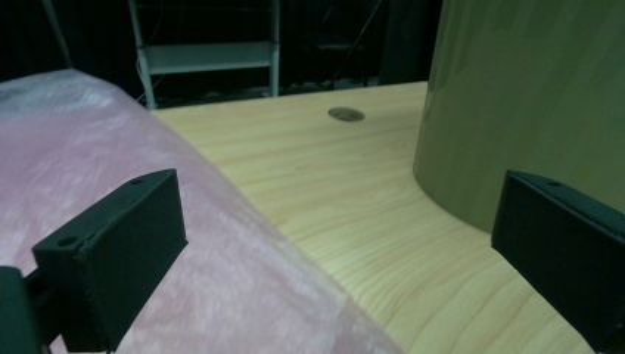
Depth ordering question: the round grommet at (344, 114) in front of the surface at (221, 276) relative to the camera?

No.

how far is the pink bag at (74, 133) from the round grommet at (344, 114) in real life
I need it in centimetres.

30.5

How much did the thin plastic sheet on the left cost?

I can't tell from the photo how much the plastic sheet cost.

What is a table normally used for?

A table is normally used to hold things on its flat top while people work or eat.

Check whether the distance from the camera to the pink bag at (74, 133) exceeds 60 centimeters.

No.

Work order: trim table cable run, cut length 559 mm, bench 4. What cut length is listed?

559 mm

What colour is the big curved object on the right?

The big curved object on the right is olive green.

